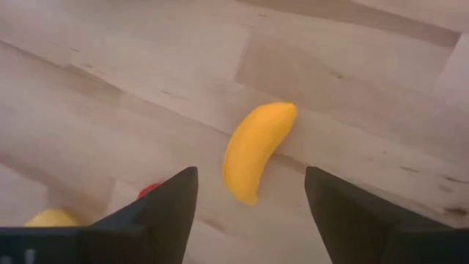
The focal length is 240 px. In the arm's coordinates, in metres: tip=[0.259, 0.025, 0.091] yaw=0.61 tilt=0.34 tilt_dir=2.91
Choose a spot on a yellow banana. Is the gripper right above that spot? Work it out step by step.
Yellow banana: at (262, 129)
Spot straight below the gripper: (269, 146)
Gap right in the picture ~ -0.006 m
Gap up in the picture ~ 0.014 m
Picture right, in the arm's axes = (cos(yaw), sin(yaw)) = (cos(0.61), sin(0.61)) = (0.820, 0.573)
Picture up, in the arm's axes = (-sin(yaw), cos(yaw)) = (-0.573, 0.820)
Move = gap right * picture right + gap up * picture up = -0.006 * (0.820, 0.573) + 0.014 * (-0.573, 0.820) = (-0.013, 0.008) m
New position = tip + move = (0.259, 0.025) + (-0.013, 0.008) = (0.246, 0.033) m
Length of the move = sqrt((-0.013)**2 + 0.008**2) = 0.015 m
Lined up (within 0.02 m)? 0.015 < 0.02, so yes
